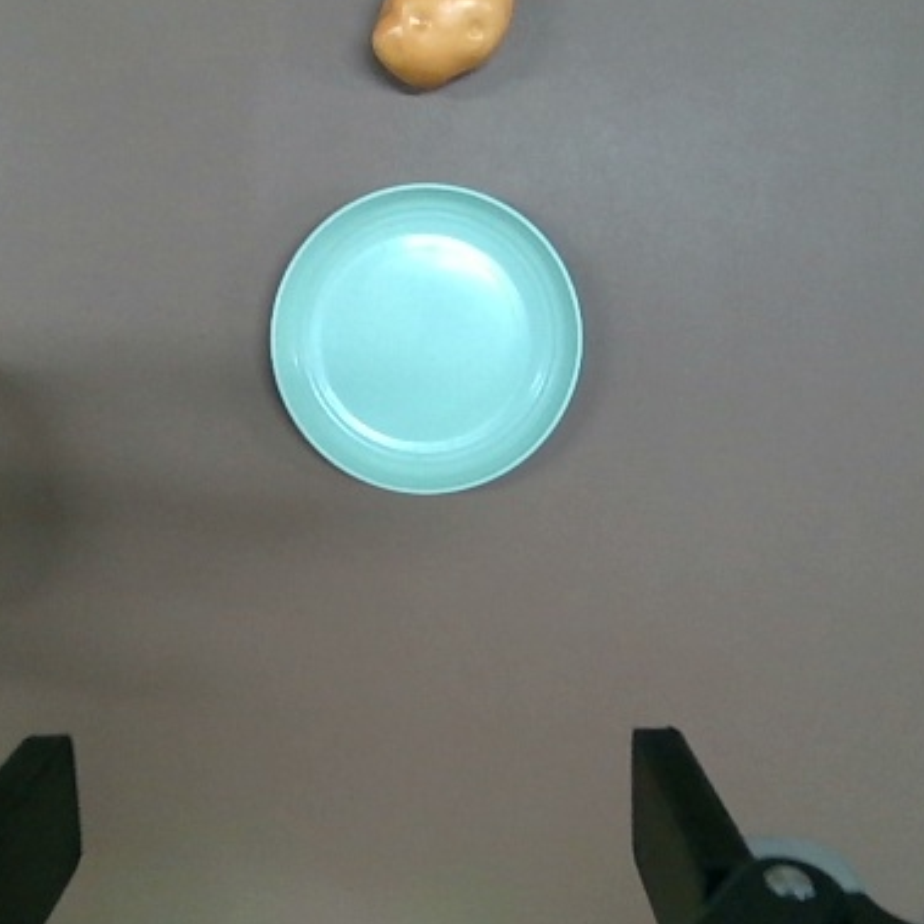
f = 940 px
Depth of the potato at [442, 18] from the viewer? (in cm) 54.1 cm
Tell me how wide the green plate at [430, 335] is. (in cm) 19.9 cm
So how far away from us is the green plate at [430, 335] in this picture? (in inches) 24.2 in
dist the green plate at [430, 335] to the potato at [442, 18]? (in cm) 19.3 cm
